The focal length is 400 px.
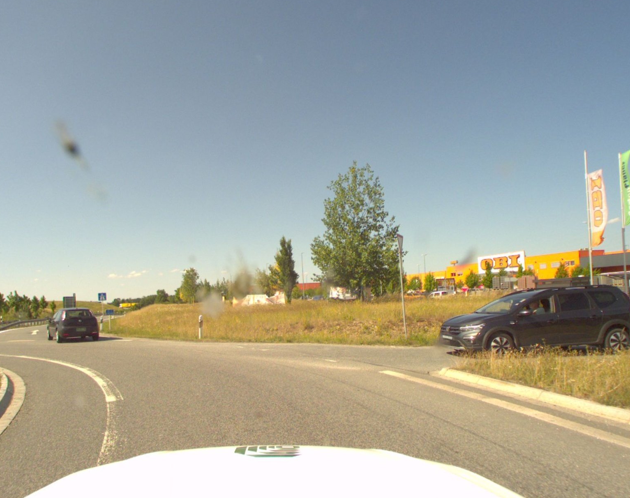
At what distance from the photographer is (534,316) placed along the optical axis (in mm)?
10070

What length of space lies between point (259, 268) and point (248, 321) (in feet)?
153

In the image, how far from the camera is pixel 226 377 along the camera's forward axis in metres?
7.21

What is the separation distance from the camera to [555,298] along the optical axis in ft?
34.0

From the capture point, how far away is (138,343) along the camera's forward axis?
46.4 ft

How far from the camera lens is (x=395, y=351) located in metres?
10.8

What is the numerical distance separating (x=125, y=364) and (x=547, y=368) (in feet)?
27.8

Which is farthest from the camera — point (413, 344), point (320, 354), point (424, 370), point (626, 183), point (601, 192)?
point (626, 183)

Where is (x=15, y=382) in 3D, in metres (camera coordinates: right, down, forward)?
(-5.90, 2.55, 6.89)

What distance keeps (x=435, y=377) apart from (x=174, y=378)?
4780mm

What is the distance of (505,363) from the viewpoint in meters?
7.16

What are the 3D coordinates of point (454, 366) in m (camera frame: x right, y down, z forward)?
(2.57, 2.19, 7.71)

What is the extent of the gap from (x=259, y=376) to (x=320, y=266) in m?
26.0

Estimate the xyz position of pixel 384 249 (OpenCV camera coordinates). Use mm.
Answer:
(5253, 104, 32445)

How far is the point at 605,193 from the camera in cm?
2582

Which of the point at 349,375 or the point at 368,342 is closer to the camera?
the point at 349,375

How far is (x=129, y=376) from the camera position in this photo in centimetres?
736

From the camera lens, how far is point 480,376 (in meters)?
6.84

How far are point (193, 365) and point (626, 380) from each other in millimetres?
7481

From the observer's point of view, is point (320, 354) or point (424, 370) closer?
point (424, 370)

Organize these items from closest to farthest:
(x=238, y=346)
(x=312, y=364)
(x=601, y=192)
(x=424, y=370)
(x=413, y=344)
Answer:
(x=424, y=370) → (x=312, y=364) → (x=238, y=346) → (x=413, y=344) → (x=601, y=192)

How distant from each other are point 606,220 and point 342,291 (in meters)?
16.1

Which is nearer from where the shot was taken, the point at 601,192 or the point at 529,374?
the point at 529,374
